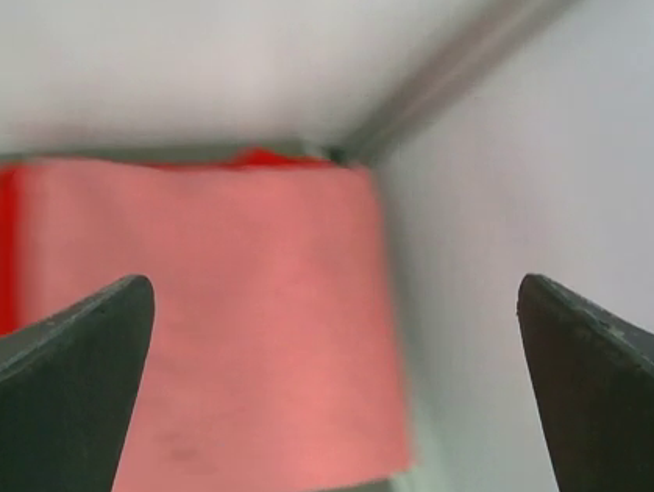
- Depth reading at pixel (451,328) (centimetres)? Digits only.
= 46.5
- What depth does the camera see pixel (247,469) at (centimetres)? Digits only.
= 38.5
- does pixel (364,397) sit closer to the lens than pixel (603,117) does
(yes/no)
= no
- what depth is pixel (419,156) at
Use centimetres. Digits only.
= 47.0
